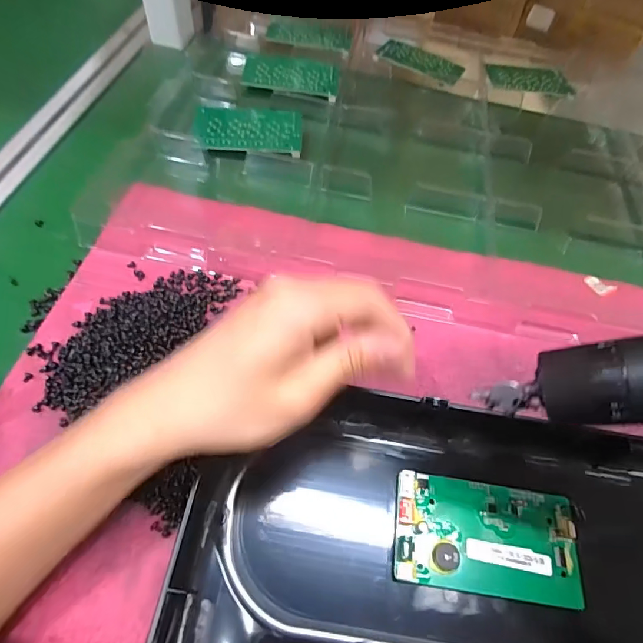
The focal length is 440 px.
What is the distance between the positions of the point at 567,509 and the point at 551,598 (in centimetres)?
5.2

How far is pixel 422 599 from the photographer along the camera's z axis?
0.248 m

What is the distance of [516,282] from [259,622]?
303 millimetres

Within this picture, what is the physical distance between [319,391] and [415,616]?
149 mm

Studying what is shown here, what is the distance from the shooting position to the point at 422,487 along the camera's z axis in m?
0.274

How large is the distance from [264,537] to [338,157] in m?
0.354

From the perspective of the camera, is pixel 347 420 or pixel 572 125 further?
pixel 572 125

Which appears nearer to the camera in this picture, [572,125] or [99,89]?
[99,89]

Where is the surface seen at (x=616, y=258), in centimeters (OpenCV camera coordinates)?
(27.7, -5.9, 41.6)

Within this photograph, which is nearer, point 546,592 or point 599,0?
point 546,592

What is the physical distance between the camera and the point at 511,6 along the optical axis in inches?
70.79

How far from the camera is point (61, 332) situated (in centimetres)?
31.0

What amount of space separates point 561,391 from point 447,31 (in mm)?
591

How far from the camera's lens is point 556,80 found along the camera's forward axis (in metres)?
0.553

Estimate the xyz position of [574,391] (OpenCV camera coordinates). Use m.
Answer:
(0.100, 0.028, 0.175)

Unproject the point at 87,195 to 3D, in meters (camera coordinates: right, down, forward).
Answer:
(-0.200, -0.107, 0.379)

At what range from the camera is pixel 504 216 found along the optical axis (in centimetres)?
41.4

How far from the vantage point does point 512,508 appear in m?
0.271

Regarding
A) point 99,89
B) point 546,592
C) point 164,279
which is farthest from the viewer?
point 99,89

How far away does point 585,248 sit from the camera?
422mm

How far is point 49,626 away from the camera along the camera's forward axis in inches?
9.14

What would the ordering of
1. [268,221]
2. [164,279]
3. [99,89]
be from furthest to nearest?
[99,89] → [268,221] → [164,279]

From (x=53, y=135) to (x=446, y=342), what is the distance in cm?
41.0
